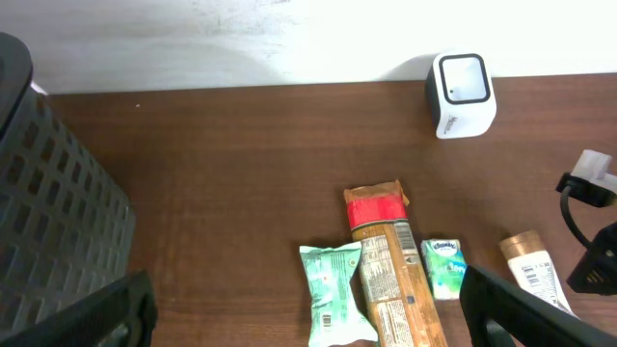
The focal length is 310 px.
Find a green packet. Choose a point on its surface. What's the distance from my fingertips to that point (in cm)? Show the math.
Where the fingertips would meet: pixel (307, 285), depth ≈ 9.5 cm
Green packet: pixel (442, 254), depth ≈ 41.7 cm
Forward = object depth - fingertip depth = 41.7 - 9.5 = 32.2 cm
Right of the fingertips ≈ 17.7 cm
Down from the fingertips ≈ 7.4 cm
Distance = √(forward² + right² + down²) = √(32.2² + 17.7² + 7.4²) = 37.5 cm
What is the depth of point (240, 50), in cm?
56.0
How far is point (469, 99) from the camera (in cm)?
49.9
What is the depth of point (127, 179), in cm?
53.8
